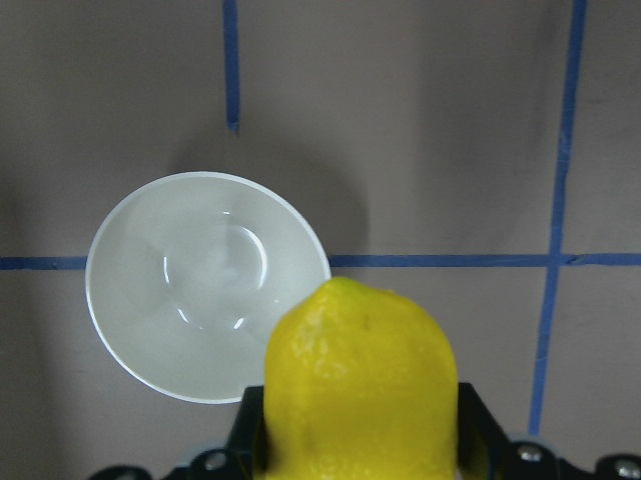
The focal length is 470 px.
Ranking point (x=402, y=25) and point (x=408, y=381) by depth, the farther comes out as point (x=402, y=25).
The distance from the camera to point (x=526, y=50) is 329 mm.
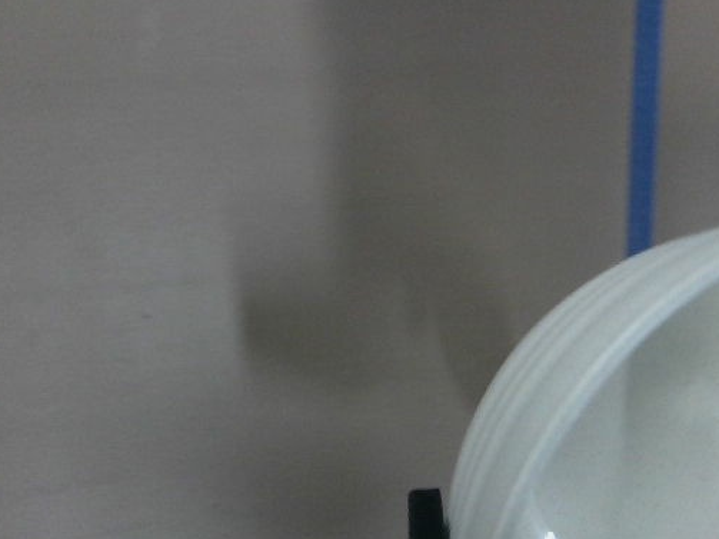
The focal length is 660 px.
Ranking point (x=536, y=381) and point (x=595, y=192) by depth, the farther comes out as point (x=595, y=192).
The distance from the camera to point (x=43, y=117) is 202 mm.
